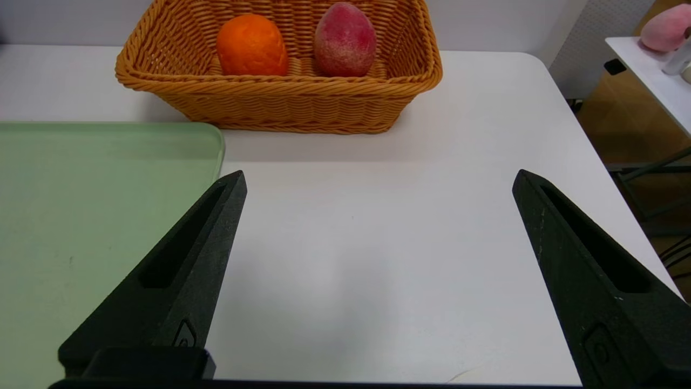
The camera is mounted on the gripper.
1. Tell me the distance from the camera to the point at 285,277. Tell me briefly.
It's roughly 28.8 cm from the lens.
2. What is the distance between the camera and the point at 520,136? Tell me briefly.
Around 40.4 cm.
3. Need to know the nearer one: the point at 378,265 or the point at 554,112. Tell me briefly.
The closer one is the point at 378,265.
